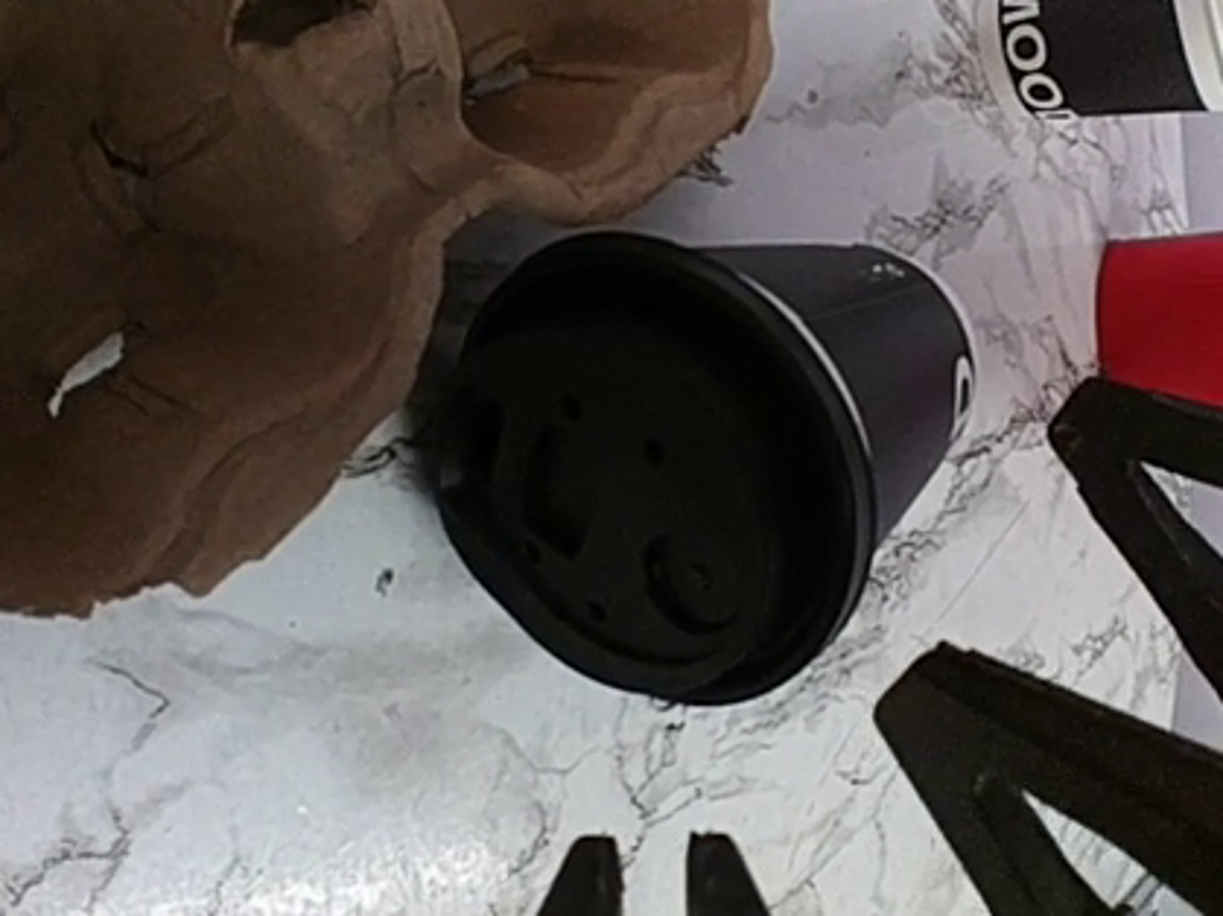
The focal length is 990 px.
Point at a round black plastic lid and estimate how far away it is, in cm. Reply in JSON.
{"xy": [658, 488], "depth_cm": 16.1}
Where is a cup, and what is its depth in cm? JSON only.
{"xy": [1163, 21], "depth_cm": 33.0}
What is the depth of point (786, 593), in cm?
16.0
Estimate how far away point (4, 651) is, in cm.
13.5
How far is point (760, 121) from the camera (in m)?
0.282
